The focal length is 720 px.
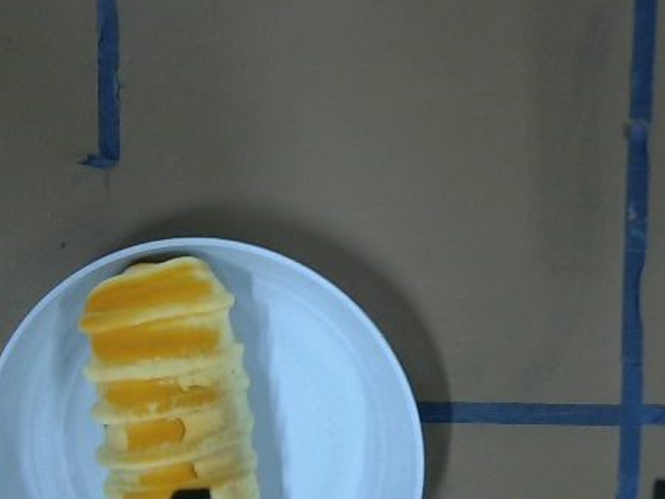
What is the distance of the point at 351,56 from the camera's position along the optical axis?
328mm

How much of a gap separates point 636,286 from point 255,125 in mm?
190

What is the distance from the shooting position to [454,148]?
1.072 feet

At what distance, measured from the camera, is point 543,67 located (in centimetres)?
31.9

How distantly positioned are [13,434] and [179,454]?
0.300 feet

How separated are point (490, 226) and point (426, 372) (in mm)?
75

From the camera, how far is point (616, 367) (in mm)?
328

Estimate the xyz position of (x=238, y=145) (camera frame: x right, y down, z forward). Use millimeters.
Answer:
(-43, -48, 337)

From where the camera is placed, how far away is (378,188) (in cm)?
33.2

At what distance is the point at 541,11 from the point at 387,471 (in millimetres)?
220

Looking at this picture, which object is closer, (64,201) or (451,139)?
(451,139)

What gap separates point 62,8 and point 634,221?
0.280 m

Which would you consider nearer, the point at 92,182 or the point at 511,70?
the point at 511,70

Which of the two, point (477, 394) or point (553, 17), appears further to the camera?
point (477, 394)

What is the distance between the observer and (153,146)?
0.341 meters

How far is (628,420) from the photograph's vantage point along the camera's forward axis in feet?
1.083

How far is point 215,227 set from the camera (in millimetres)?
342

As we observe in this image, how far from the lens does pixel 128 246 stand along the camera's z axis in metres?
0.348

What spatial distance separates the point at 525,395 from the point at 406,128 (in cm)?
13.6

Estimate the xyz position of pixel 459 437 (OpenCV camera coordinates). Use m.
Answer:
(0.060, 0.089, 0.340)

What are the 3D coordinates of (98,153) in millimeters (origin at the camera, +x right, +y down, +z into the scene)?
(-109, -45, 344)
